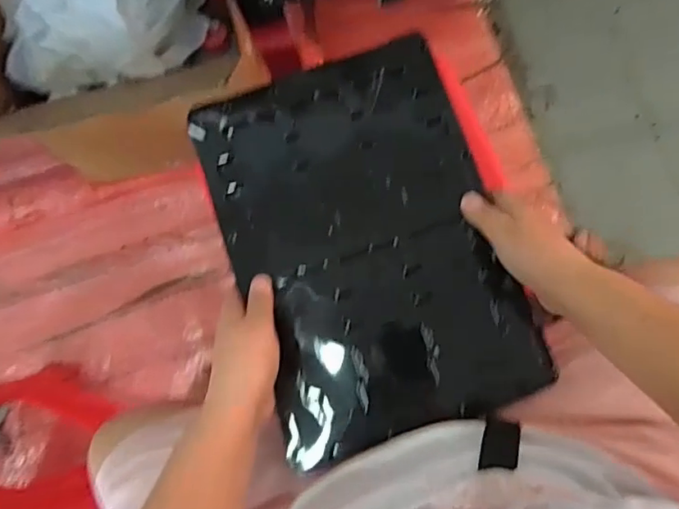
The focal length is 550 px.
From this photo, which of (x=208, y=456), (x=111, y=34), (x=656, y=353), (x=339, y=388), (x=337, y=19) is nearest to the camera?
(x=656, y=353)

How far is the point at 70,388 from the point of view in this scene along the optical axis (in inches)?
41.40

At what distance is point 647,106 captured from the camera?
0.98 meters

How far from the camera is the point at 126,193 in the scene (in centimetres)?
107.0

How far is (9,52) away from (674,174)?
114.9 centimetres

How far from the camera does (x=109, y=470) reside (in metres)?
0.56

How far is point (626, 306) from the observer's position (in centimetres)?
35.2

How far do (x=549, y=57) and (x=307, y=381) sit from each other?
0.89 m

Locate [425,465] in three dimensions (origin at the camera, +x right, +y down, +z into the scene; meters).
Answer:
(0.058, 0.141, 0.366)

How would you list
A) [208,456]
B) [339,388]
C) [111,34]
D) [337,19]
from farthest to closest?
[337,19]
[111,34]
[339,388]
[208,456]

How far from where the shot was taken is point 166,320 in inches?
42.03

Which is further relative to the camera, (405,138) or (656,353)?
(405,138)

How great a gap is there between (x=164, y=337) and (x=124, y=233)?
0.23 m

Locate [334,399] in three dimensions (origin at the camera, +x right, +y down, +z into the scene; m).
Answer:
(-0.004, 0.120, 0.457)

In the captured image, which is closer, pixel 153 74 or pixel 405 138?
pixel 405 138

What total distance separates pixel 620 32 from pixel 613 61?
0.06 metres

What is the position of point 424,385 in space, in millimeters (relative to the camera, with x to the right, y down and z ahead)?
(71, 109, 454)

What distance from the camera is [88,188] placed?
1.06 metres

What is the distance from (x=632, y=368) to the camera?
0.35m

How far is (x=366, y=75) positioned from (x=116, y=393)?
0.80 meters

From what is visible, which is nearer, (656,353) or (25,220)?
(656,353)

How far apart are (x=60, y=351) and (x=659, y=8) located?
53.16 inches

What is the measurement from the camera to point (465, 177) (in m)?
0.48
